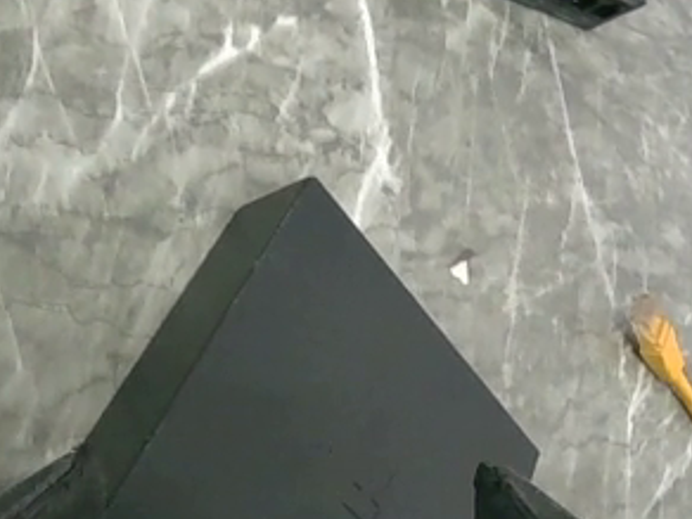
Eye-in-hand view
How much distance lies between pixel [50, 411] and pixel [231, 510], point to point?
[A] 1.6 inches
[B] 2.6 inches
A

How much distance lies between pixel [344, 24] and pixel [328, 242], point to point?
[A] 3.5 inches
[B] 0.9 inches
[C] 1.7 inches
A

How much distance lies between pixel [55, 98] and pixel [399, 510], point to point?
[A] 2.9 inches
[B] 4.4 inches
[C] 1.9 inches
B

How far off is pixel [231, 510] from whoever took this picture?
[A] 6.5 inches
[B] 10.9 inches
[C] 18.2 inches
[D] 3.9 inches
A

